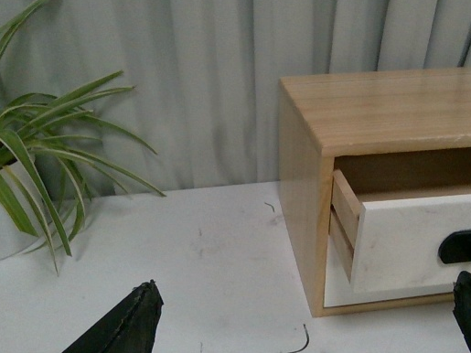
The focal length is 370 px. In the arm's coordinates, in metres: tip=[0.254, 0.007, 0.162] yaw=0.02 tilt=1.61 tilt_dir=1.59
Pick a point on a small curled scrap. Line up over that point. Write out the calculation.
Small curled scrap: at (307, 341)
Going straight down, the gripper lands: below the image
Gap right in the image ≈ 0.042 m
Gap up in the image ≈ 0.185 m
Image right, in the arm's axes = (cos(yaw), sin(yaw)) = (cos(0.02), sin(0.02)) = (1.000, 0.020)
Image up, in the arm's axes = (-sin(yaw), cos(yaw)) = (-0.020, 1.000)
Move = gap right × image right + gap up × image up = 0.042 × (1.000, 0.020) + 0.185 × (-0.020, 1.000) = (0.038, 0.186) m
New position = tip + move = (0.254, 0.007) + (0.038, 0.186) = (0.292, 0.193) m
Length of the move = √(0.038² + 0.186²) = 0.190 m
Lined up before the move (within 0.02 m)? 0.190 ≥ 0.02, so no
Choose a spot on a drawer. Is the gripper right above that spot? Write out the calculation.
Drawer: at (410, 240)
Going straight down, the gripper lands: below the image
Gap right in the image ≈ 0.095 m
Gap up in the image ≈ 0.131 m
Image right, in the arm's axes = (cos(yaw), sin(yaw)) = (cos(0.02), sin(0.02)) = (1.000, 0.020)
Image up, in the arm's axes = (-sin(yaw), cos(yaw)) = (-0.020, 1.000)
Move = gap right × image right + gap up × image up = 0.095 × (1.000, 0.020) + 0.131 × (-0.020, 1.000) = (0.092, 0.133) m
New position = tip + move = (0.254, 0.007) + (0.092, 0.133) = (0.346, 0.140) m
Length of the move = √(0.092² + 0.133²) = 0.162 m
Lined up (within 0.02 m)? 0.162 ≥ 0.02, so no
